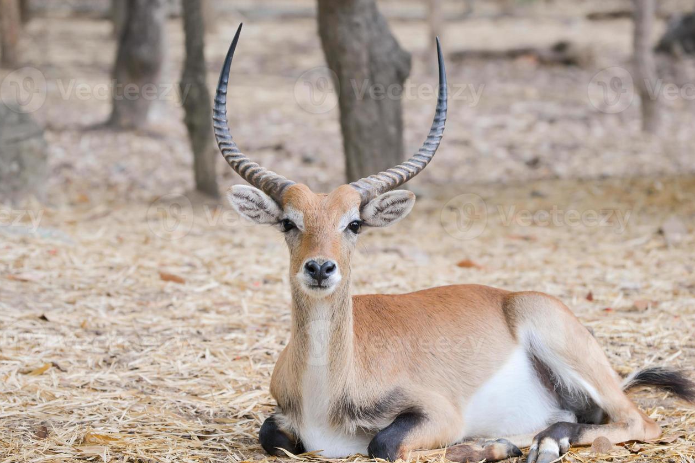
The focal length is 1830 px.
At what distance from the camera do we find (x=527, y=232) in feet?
62.5

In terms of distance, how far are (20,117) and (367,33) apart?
397 centimetres

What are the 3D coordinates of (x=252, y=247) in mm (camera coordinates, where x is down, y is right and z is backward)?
(157, -936, -17957)

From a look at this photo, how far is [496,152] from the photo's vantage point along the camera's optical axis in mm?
27430

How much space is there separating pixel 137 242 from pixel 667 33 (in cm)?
2436

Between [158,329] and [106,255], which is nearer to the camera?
[158,329]

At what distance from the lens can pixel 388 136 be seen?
67.8 feet

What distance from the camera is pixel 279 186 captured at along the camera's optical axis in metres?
9.67

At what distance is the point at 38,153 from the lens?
20359 millimetres

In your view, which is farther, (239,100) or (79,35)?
(79,35)

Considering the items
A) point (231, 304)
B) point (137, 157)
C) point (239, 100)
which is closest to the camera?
point (231, 304)

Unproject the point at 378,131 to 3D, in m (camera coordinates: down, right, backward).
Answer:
(-1.13, 0.35, -20.59)

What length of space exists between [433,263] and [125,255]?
2.83 m

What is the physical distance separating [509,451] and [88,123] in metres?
20.3

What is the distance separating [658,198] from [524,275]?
5508 millimetres

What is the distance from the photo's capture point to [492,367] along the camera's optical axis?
33.7 ft

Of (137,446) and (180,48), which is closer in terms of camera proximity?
(137,446)

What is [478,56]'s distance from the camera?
130 feet

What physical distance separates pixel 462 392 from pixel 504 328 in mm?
670

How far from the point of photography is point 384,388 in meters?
9.55

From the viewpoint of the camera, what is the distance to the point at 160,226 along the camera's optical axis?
1932cm

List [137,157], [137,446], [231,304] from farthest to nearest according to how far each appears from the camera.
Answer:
[137,157] → [231,304] → [137,446]

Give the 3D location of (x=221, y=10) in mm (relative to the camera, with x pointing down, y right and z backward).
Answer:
(-6082, -3459, -50335)
